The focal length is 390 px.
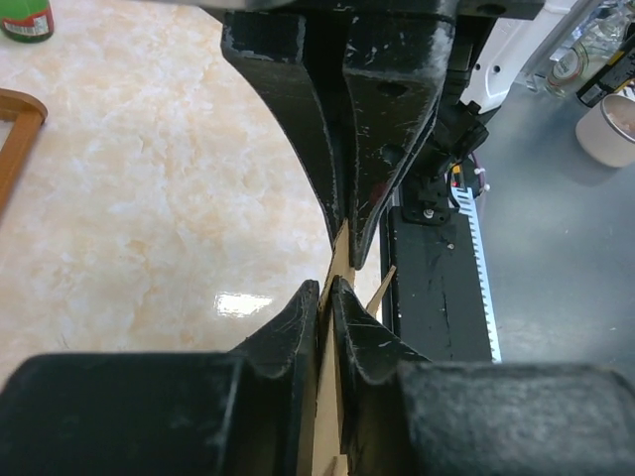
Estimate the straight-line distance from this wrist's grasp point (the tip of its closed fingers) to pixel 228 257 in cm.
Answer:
30.0

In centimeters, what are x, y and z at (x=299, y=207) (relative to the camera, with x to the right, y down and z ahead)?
(-2.9, -3.8, 48.4)

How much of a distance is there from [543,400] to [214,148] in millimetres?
503

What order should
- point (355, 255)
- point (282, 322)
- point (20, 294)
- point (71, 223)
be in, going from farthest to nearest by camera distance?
point (71, 223)
point (20, 294)
point (355, 255)
point (282, 322)

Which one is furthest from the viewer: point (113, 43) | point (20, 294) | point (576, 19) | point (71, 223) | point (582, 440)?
point (576, 19)

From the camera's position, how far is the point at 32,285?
0.366 metres

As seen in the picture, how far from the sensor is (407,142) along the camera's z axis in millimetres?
113

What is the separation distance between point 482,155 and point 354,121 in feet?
1.859

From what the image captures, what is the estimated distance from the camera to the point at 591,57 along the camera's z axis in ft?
2.198

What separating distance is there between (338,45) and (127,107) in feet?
1.554

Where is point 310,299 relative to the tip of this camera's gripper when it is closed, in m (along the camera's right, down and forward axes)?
(-0.005, 0.000, -0.031)

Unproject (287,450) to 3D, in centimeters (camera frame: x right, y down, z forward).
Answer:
(-0.6, 3.6, 6.5)

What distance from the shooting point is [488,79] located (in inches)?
15.20

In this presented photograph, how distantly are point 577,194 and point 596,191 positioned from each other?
0.046 m

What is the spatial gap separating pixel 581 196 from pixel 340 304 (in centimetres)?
66.3

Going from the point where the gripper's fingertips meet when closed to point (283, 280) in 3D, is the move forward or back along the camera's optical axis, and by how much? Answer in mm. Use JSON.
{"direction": "forward", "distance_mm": 286}

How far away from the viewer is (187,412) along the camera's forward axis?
31 mm

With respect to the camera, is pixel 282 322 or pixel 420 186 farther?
pixel 420 186

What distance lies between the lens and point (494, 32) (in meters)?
0.363

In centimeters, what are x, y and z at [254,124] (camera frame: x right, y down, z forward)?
(-9.3, -15.6, 52.8)

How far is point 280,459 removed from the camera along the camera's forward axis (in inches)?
2.46

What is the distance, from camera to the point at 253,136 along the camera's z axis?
0.517m

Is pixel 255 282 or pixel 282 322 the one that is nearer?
pixel 282 322

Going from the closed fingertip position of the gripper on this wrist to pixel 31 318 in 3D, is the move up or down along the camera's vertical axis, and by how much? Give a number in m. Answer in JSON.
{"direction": "down", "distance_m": 0.055}

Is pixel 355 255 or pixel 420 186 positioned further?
pixel 420 186

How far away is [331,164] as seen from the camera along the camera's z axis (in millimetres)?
134

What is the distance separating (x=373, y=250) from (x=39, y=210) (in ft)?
1.217
